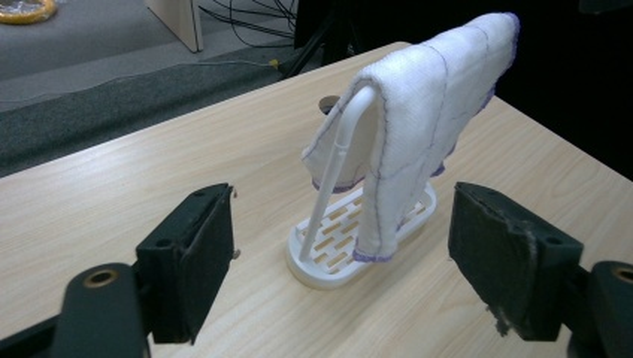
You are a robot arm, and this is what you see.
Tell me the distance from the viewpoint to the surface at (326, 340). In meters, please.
It's about 0.252 m away.
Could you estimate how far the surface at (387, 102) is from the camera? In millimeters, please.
The surface at (387, 102) sits about 139 mm away.
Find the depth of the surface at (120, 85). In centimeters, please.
Close to 133.2 cm.
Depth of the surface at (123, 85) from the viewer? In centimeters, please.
About 133.5 cm.
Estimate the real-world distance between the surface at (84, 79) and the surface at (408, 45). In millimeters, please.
Best guess: 1355 mm.
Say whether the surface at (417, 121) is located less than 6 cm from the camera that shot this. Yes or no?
no
